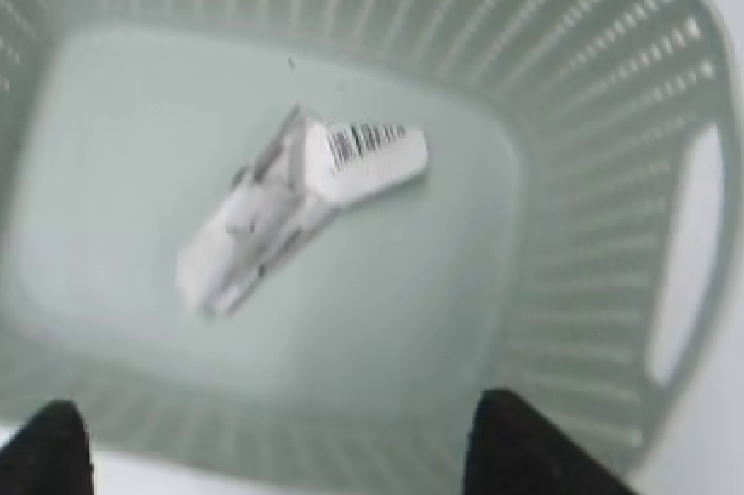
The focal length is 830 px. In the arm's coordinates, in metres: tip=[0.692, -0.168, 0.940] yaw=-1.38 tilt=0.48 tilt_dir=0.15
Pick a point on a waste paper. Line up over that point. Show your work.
Waste paper: at (290, 203)
Where the gripper would land: (265, 383)
Gap right in the image ≈ 0.008 m
Gap up in the image ≈ 0.058 m
Image right, in the arm's axes = (cos(yaw), sin(yaw)) = (cos(-1.38), sin(-1.38)) = (0.190, -0.982)
Image up, in the arm's axes = (-sin(yaw), cos(yaw)) = (0.982, 0.190)
Move = gap right * image right + gap up * image up = 0.008 * (0.190, -0.982) + 0.058 * (0.982, 0.190) = (0.058, 0.003) m
Goal = tip + move = (0.692, -0.168) + (0.058, 0.003) = (0.750, -0.165) m
Length of the move = sqrt(0.058^2 + 0.003^2) = 0.058 m
Already lined up (within 0.02 m)? 0.058 >= 0.02, so no
